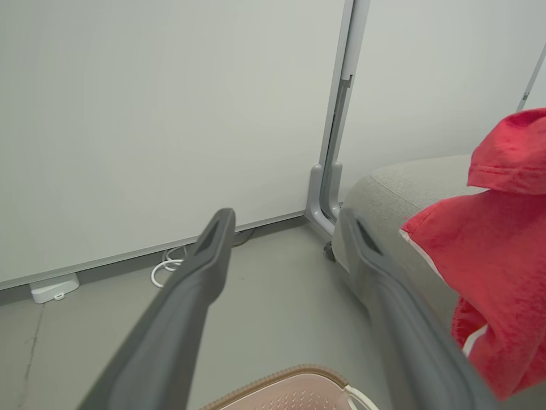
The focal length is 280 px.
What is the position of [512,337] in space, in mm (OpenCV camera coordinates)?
(181, 101, 192)

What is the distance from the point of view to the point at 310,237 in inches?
36.29

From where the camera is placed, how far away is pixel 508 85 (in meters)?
1.08

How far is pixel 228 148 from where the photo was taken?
693 mm

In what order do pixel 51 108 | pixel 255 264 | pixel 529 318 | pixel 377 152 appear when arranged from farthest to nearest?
pixel 377 152 > pixel 255 264 > pixel 51 108 > pixel 529 318

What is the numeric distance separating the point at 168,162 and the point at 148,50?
22.8cm

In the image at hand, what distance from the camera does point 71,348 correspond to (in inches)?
22.82

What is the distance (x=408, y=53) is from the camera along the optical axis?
0.78 m

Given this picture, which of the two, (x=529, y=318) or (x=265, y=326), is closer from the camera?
(x=529, y=318)

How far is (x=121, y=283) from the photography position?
0.73m

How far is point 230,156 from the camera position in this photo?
2.313ft

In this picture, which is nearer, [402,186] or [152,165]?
[402,186]

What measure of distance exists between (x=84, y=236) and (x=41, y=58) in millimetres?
362

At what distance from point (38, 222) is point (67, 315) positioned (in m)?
0.22

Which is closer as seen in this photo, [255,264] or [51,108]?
[51,108]

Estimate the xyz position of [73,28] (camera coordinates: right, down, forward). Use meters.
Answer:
(-0.332, -0.293, 0.462)

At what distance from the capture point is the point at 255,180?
0.78 metres

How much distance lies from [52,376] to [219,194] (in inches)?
19.15

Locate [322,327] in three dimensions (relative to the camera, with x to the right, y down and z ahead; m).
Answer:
(0.116, 0.283, 0.642)

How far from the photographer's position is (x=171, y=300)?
7.1cm

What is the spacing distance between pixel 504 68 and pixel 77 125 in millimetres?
1453

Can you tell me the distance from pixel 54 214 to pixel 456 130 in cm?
134.3

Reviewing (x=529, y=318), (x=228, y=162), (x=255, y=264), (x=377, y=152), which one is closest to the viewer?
(x=529, y=318)
